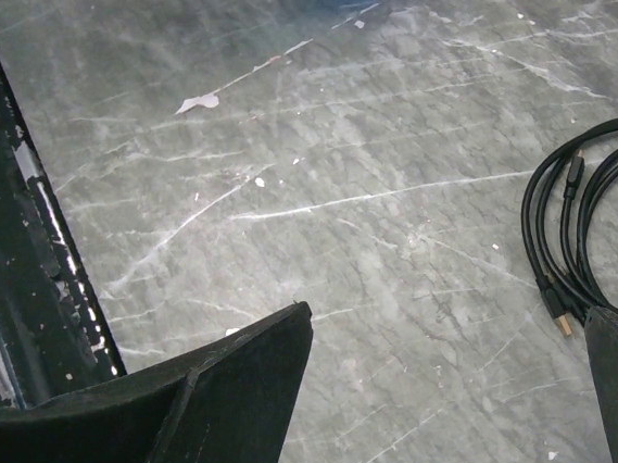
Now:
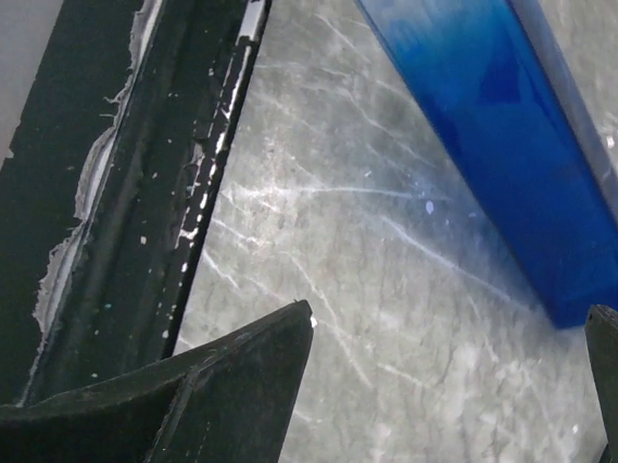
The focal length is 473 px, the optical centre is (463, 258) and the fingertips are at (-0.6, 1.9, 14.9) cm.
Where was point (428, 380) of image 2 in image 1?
[354, 302]
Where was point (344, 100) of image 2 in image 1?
[139, 161]
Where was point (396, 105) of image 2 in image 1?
[180, 131]
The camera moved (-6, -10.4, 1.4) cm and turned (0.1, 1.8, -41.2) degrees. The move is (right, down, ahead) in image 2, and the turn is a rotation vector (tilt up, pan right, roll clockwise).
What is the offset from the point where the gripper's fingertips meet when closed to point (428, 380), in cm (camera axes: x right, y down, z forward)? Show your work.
In image 1: (354, 302)
Lens distortion: small
Without the rotation = (354, 302) rotated by (-0.1, -1.8, 41.2) degrees = (337, 215)
Shift in y = 215 − 380 = -165 px
Pixels from centre = 215 − 258 = -43 px
Depth = (focal length × move down − pixels from centre × move ahead) / shift = (473 × (-10.4) − (-43) × 1.4) / (-165) = (-4919.2 − (-60.2)) / (-165) = -4859 / (-165) = 29.4 cm
Right of the camera = (x − centre x) × depth / focal length = (428 − 463) × 29.4 / 473 = -2.2 cm
Down from the camera = (y − centre y) × depth / focal length = (380 − 258) × 29.4 / 473 = 7.6 cm
Offset = (right, down, depth) − fingertips = (-2.2, 7.6, 29.4) − (-0.6, 1.9, 14.9) = (-1.6, 5.7, 14.5) cm
Between the fingers? no
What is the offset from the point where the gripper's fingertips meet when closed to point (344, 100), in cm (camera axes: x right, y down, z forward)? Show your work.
In image 1: (139, 161)
Lens distortion: small
Without the rotation = (139, 161) rotated by (-0.1, -1.8, 41.2) degrees = (266, -38)
Shift in y = -38 − 100 = -138 px
Pixels from centre = -38 − 258 = -296 px
Depth = (focal length × move down − pixels from centre × move ahead) / shift = (473 × (-10.4) − (-296) × 1.4) / (-138) = (-4919.2 − (-414.4)) / (-138) = -4504.8 / (-138) = 32.6 cm
Right of the camera = (x − centre x) × depth / focal length = (344 − 463) × 32.6 / 473 = -8.2 cm
Down from the camera = (y − centre y) × depth / focal length = (100 − 258) × 32.6 / 473 = -10.9 cm
Offset = (right, down, depth) − fingertips = (-8.2, -10.9, 32.6) − (-0.6, 1.9, 14.9) = (-7.6, -12.8, 17.7) cm
Between the fingers? no
